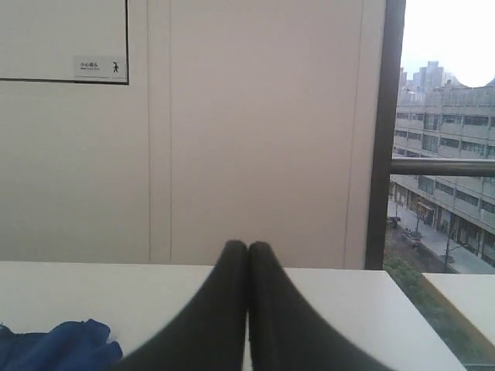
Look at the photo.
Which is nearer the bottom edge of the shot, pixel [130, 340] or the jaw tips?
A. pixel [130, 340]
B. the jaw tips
A
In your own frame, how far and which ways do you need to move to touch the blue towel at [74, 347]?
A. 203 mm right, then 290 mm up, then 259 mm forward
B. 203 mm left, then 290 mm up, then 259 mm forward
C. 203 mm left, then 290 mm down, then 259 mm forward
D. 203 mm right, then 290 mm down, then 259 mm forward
C
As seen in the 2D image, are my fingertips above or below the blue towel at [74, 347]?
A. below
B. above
B
